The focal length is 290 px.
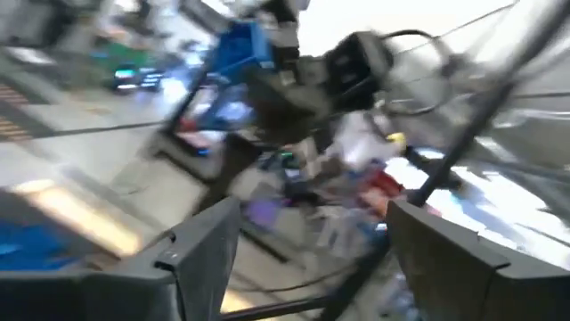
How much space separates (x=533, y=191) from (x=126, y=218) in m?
4.956

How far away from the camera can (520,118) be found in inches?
140.84

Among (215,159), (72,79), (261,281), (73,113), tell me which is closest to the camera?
(215,159)

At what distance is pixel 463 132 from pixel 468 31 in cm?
314.8

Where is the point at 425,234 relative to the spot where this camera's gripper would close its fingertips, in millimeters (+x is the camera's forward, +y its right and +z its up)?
(-30, 28, -1)

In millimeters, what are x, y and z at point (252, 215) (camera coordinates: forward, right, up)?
(1217, -146, -219)

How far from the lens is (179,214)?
2775 millimetres

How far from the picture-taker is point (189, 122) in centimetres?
115.5

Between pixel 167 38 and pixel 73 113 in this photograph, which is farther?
pixel 167 38

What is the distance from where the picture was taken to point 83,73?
3.849 m

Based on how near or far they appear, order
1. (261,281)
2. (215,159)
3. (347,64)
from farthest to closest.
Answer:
(261,281)
(215,159)
(347,64)

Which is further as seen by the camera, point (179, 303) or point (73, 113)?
point (73, 113)

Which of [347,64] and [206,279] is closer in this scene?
[206,279]

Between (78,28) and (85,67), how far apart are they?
1.579 ft

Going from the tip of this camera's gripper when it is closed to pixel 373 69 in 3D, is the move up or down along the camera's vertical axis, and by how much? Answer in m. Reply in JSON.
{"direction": "up", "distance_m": 0.102}

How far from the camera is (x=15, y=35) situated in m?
3.356

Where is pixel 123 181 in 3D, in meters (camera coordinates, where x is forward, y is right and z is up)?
(2.627, -1.501, -0.167)

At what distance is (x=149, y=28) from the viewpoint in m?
4.219

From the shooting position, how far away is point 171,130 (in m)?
1.161

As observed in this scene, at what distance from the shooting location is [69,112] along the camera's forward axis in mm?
3070

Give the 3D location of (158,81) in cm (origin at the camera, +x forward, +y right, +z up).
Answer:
(440.5, -196.8, 125.1)

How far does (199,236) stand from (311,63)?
0.771ft

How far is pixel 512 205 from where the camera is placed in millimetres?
4068

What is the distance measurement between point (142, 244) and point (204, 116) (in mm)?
575

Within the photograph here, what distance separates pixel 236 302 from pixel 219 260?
2.577 ft

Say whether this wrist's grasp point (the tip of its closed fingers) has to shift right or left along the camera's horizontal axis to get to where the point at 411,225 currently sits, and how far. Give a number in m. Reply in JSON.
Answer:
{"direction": "right", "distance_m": 0.028}

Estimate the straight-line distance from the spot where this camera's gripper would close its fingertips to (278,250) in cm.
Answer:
113.8
